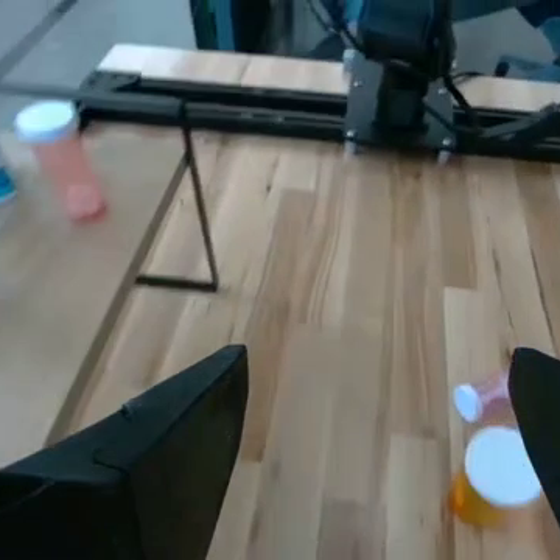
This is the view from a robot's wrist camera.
Prompt: To bring the white cap near [501, 473] over to the pink bottle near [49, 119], does the robot need to move it down or up in the image?
Response: up

Prompt: From the camera's view, to reach the pink bottle, which way must the white cap near [501, 473] travel horizontally?
Response: left

